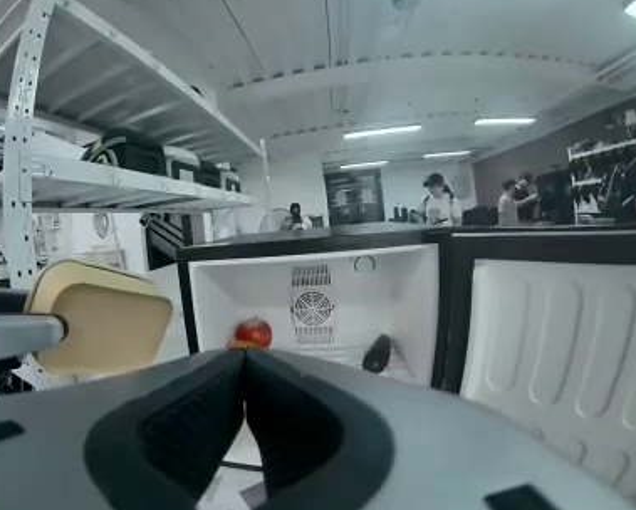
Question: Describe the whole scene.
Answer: A gripper with dark fingers faces an open, white-lined cooler or fridge holding a red item and a dark item. A tan tray-like object and metal shelving are on the left. Behind them is a large room with ceiling lights and a few people.

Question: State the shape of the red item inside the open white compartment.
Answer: The red item is roughly round.

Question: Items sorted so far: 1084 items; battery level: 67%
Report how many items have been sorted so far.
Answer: So far, 1084 items have been sorted.

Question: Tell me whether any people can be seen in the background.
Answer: Yes, there are people in the background of the room.

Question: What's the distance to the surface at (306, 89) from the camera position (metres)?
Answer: 2.62

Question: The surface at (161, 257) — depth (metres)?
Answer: 4.11

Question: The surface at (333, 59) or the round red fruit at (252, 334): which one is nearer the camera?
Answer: round red fruit at (252, 334)

